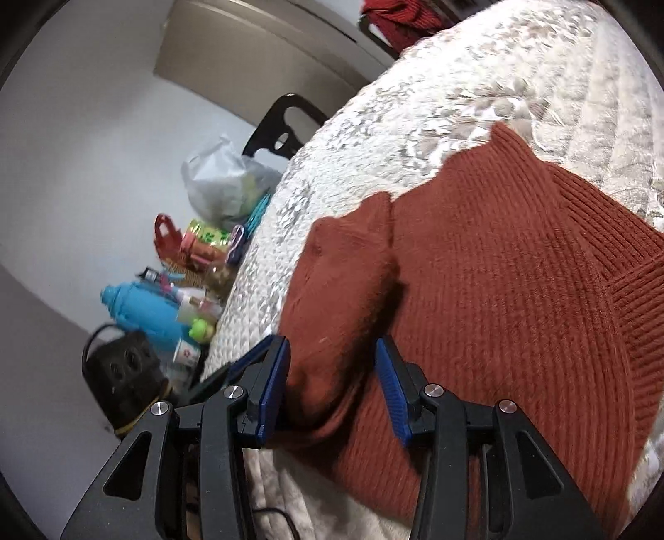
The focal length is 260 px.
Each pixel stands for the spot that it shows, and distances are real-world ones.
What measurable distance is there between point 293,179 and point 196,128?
0.889 meters

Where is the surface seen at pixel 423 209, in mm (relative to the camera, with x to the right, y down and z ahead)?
(63, -47, 160)

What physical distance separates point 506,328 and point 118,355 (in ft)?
0.818

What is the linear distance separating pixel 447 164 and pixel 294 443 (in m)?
0.202

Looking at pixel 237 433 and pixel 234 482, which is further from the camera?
pixel 237 433

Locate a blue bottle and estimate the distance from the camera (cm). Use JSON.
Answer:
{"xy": [140, 307], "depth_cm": 57.9}

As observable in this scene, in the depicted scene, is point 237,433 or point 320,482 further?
point 320,482

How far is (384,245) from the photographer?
15.4 centimetres

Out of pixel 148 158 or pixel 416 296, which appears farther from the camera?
pixel 148 158

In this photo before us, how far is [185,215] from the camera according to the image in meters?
0.926

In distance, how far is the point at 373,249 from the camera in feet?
0.513

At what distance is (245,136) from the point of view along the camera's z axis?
3.843ft

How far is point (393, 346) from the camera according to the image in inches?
4.09

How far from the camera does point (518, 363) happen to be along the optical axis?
0.075 m

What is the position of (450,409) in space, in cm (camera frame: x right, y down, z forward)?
(3.7, 4.0, 6.4)

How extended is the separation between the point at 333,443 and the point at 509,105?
0.273 metres

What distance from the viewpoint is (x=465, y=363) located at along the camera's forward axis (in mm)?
95

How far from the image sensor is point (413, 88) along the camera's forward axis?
283 mm
